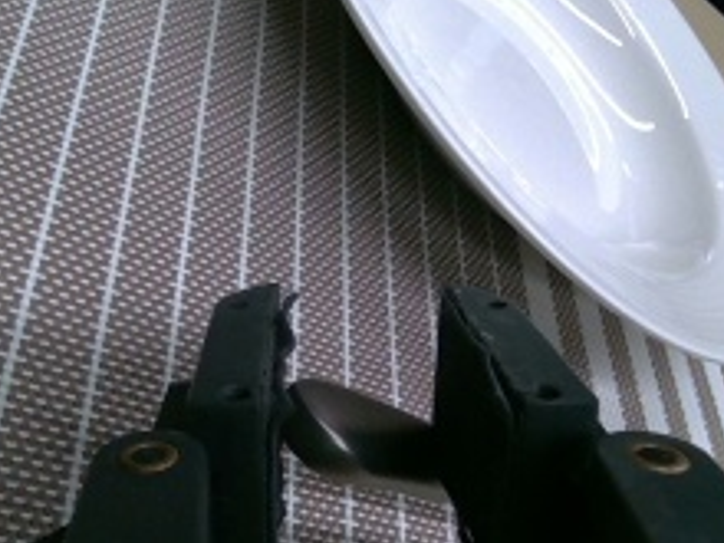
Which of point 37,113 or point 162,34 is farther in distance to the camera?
point 162,34

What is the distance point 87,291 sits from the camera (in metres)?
0.117

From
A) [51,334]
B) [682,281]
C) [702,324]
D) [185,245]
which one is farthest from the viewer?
[682,281]

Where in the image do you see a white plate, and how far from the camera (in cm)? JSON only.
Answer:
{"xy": [574, 100], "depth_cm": 27.0}

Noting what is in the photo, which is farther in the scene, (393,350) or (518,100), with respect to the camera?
(518,100)

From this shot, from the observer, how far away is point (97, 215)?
0.411ft

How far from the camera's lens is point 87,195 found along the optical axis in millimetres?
126

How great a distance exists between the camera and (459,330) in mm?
95

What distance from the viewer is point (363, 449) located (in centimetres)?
9.3

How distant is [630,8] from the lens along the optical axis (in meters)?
0.287

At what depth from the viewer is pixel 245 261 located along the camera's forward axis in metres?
0.142

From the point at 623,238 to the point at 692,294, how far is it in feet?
0.113

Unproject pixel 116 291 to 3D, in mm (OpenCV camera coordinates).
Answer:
(-42, 3, 120)

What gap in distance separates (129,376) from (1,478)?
2.6 centimetres

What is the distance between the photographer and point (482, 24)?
0.251 metres

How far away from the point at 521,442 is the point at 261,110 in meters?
0.114

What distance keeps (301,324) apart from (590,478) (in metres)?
0.081

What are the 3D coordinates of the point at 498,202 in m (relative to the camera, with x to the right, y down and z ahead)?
(0.026, -0.013, 0.143)

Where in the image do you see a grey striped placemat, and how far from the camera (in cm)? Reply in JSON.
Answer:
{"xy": [34, 248], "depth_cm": 11.4}
